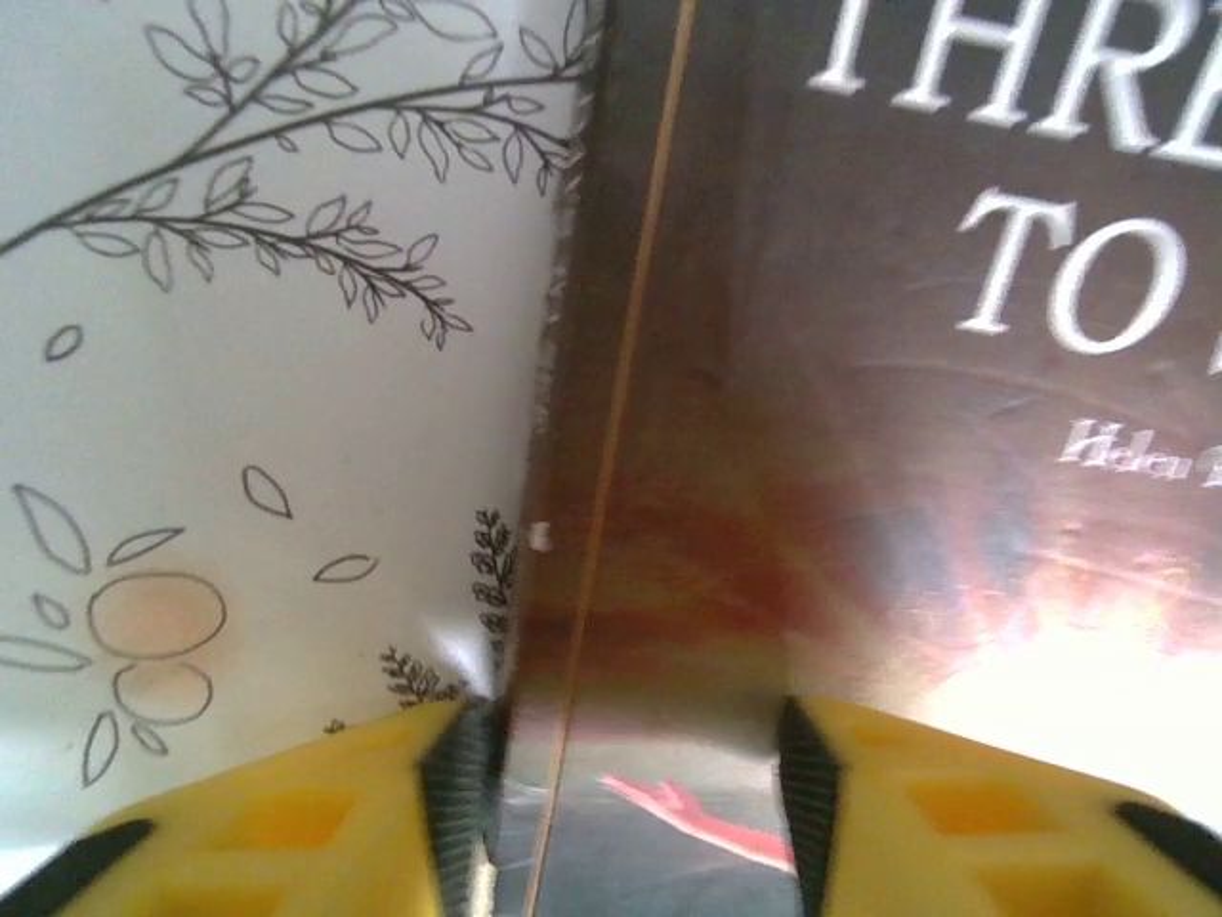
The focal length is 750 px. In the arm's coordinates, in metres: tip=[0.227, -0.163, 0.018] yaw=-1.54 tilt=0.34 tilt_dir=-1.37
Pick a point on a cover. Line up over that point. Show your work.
Cover: at (802, 478)
Going straight down, the gripper lands at: (631, 731)
Offset right in the image ~ 0.017 m
Offset up in the image ~ 0.034 m
Image right, in the arm's axes = (cos(yaw), sin(yaw)) = (cos(-1.54), sin(-1.54)) = (0.031, -1.000)
Image up, in the arm's axes = (-sin(yaw), cos(yaw)) = (1.000, 0.031)
Move = offset right * image right + offset up * image up = 0.017 * (0.031, -1.000) + 0.034 * (1.000, 0.031) = (0.035, -0.016) m
Goal = tip + move = (0.227, -0.163) + (0.035, -0.016) = (0.262, -0.179) m
Distance to move = sqrt(0.035**2 + (-0.016)**2) = 0.038 m
Lined up already (within 0.02 m)? 0.038 >= 0.02, so no
